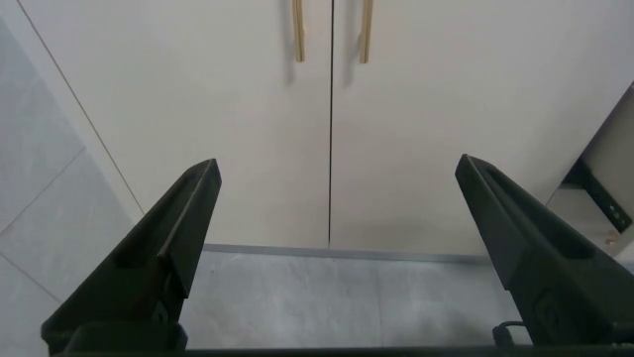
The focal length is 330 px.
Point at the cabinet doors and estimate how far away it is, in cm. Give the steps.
Position in the image: (417, 129)
Endpoints: (333, 127), (598, 127)
Size in the image = 598 - 333 = 265 px
Real size: about 38.7 cm
Depth = focal length * real size / size in the image = 330 * 38.7 / 265 = 48.2 cm
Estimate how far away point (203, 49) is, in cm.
40.8
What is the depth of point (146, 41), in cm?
40.4
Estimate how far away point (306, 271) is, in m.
0.779
